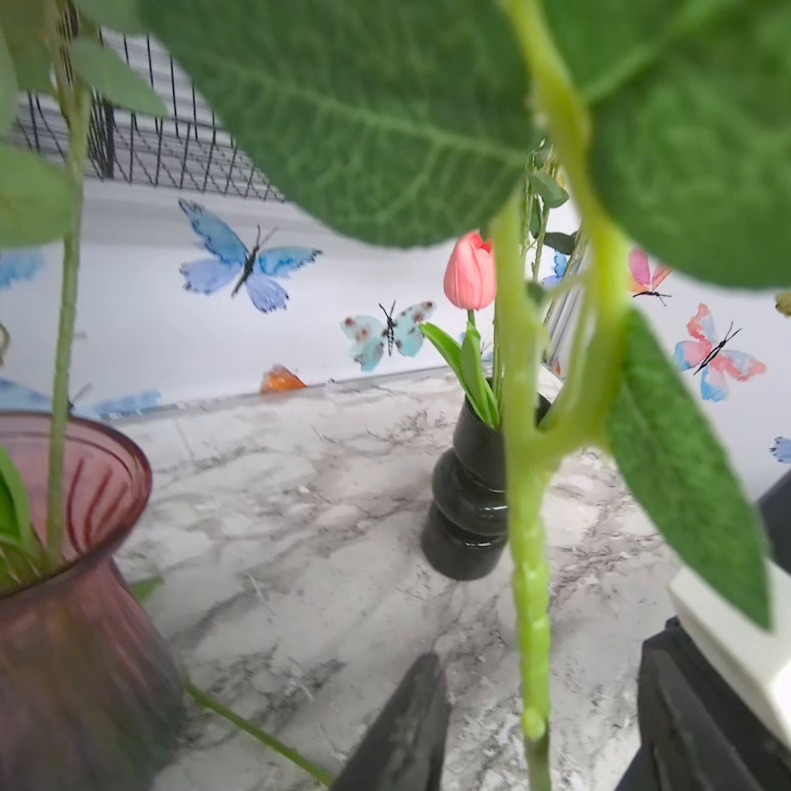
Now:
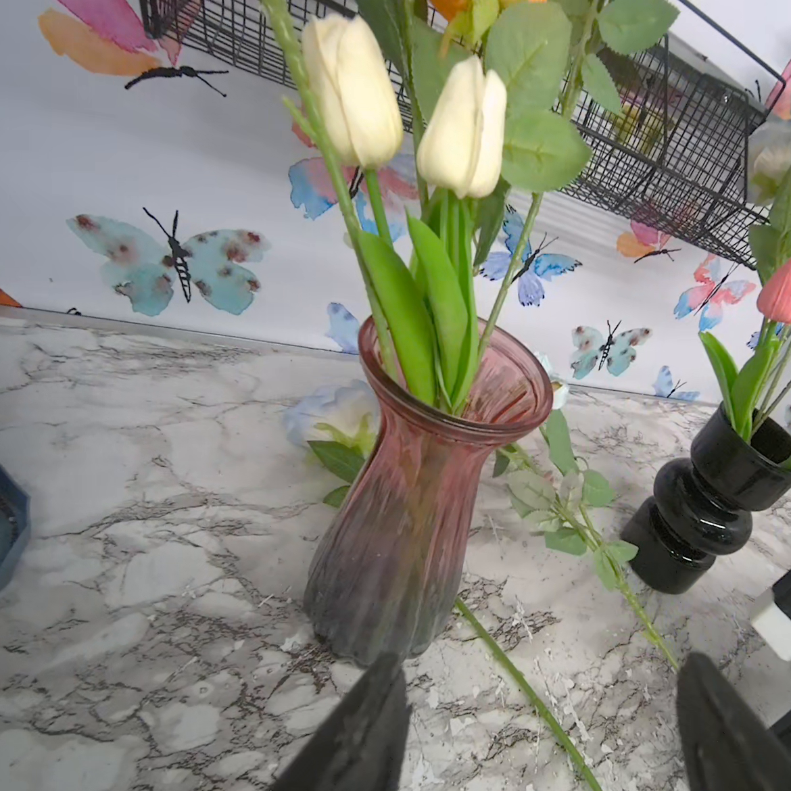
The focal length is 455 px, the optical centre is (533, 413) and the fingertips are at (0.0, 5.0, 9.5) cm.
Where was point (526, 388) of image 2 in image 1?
[112, 467]
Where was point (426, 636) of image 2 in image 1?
[145, 772]
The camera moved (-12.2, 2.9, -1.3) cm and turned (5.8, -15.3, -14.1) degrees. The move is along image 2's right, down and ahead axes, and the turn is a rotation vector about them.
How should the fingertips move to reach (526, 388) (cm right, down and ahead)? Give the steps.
Same point in image 1: (112, 467)
Lens distortion: small
With the camera's turn undone = (112, 467) rotated by (-5.8, 15.3, 14.1) degrees = (289, 427)
Disparity in x = 289 - 526 = -237 px
Pixels from centre = 289 - 533 = -244 px
Depth = (focal length * move right - pixels from centre * move ahead) / disparity = (455 * (-12.2) - (-244) * (-1.3)) / (-237) = (-5551 - 317.2) / (-237) = -5868.2 / (-237) = 24.8 cm
Right of the camera = (x - centre x) * depth / focal length = (526 - 533) * 24.8 / 455 = -0.4 cm
Down from the camera = (y - centre y) * depth / focal length = (388 - 413) * 24.8 / 455 = -1.4 cm
Offset = (right, down, depth) - fingertips = (-0.4, -1.4, 24.8) - (0.0, 5.0, 9.5) = (-0.4, -6.4, 15.3) cm
Between the fingers? no
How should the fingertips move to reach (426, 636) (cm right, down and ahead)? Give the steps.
Same point in image 1: (145, 772)
Lens distortion: small
With the camera's turn undone = (145, 772) rotated by (-5.8, 15.3, 14.1) degrees = (234, 692)
Disparity in x = 234 - 426 = -192 px
Pixels from centre = 234 - 533 = -299 px
Depth = (focal length * move right - pixels from centre * move ahead) / disparity = (455 * (-12.2) - (-299) * (-1.3)) / (-192) = (-5551 - 388.7) / (-192) = -5939.7 / (-192) = 30.9 cm
Right of the camera: about -7.3 cm
Down from the camera: about 14.2 cm
Offset = (right, down, depth) - fingertips = (-7.3, 14.2, 30.9) - (0.0, 5.0, 9.5) = (-7.3, 9.2, 21.4) cm
Between the fingers? no
